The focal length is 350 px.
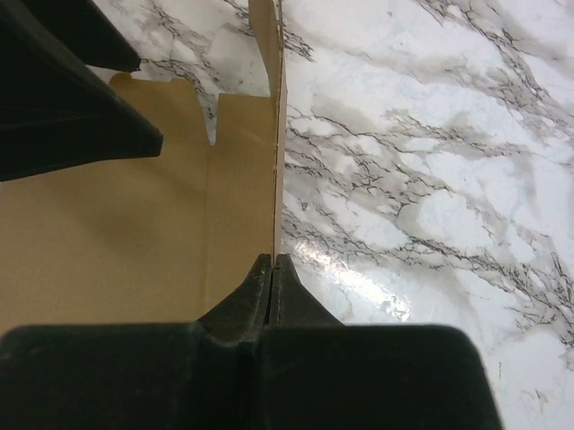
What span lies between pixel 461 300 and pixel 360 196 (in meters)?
0.115

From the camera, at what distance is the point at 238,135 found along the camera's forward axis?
0.265 m

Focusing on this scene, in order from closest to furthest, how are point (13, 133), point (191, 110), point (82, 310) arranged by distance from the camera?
point (13, 133), point (82, 310), point (191, 110)

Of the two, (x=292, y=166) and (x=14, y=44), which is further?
(x=292, y=166)

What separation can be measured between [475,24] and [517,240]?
190mm

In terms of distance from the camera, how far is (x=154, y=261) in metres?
0.246

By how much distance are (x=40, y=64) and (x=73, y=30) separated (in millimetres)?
90

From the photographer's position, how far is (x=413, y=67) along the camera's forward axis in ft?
0.956

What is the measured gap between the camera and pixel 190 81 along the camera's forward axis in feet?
0.875

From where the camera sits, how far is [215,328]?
0.075 metres

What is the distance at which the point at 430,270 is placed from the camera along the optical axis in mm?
276

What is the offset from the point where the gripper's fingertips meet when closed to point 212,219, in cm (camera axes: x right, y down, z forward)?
(-5.0, -1.8, 10.7)

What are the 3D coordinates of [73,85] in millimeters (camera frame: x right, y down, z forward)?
(-84, -51, 136)

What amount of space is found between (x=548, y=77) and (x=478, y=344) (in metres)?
0.240

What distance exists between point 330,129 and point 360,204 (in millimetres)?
64

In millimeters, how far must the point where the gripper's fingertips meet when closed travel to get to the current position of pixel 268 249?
110

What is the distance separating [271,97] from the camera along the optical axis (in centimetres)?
27.3

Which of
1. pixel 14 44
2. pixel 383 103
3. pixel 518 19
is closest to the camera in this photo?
pixel 14 44

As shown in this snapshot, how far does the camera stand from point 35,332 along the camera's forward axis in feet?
0.112

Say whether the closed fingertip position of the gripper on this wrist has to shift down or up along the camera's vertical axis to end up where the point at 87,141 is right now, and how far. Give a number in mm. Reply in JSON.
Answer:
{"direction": "up", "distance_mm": 54}

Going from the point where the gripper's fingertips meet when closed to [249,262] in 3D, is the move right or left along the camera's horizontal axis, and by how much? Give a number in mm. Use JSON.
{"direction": "left", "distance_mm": 23}

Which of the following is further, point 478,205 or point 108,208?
point 478,205

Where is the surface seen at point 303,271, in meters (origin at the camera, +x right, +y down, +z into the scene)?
(0.011, 0.041, 0.264)

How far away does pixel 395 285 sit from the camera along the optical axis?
0.272 m

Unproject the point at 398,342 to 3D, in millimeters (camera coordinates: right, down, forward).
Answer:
(10, 12, 33)

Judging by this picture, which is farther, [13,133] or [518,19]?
[518,19]

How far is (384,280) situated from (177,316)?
0.155 metres
